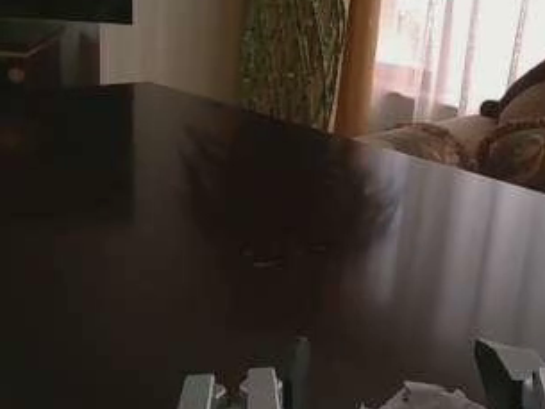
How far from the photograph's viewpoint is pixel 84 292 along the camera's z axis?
330 millimetres

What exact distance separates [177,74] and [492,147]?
5.117 feet

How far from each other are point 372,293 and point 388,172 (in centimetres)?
18.9

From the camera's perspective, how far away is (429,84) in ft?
8.450

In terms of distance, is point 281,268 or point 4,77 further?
point 4,77

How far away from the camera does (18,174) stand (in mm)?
478

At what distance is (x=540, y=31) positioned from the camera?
220.5 cm

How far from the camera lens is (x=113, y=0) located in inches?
88.37

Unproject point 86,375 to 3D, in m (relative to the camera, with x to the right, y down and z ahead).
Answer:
(-0.068, 0.064, 0.269)

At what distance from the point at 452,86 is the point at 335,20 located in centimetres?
67.4

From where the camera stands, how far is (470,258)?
0.376m

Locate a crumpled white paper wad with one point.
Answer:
[420,400]

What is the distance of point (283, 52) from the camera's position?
6.959 feet

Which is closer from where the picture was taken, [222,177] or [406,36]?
[222,177]

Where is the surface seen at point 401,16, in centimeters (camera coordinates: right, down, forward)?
(49.5, -71.8, 263.1)

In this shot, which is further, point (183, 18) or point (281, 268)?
point (183, 18)

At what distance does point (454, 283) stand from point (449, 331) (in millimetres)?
50

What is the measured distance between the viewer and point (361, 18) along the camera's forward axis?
102.39 inches
